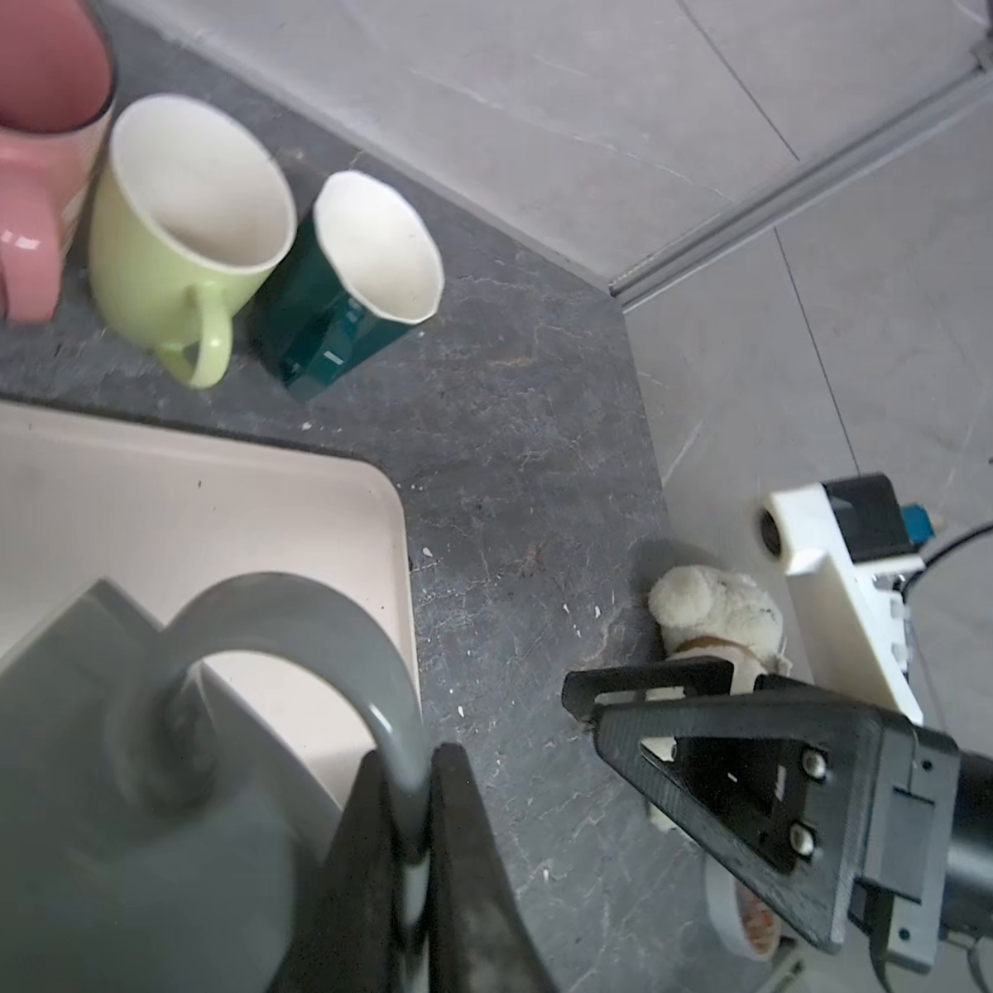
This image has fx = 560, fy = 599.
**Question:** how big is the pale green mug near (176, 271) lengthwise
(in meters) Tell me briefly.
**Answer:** 0.116 m or so.

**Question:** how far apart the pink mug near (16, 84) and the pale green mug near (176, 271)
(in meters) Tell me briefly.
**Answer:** About 0.103 m.

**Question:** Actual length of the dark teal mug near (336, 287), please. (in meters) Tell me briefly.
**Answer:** About 0.119 m, I think.

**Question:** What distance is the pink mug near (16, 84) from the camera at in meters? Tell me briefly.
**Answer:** About 0.242 m.

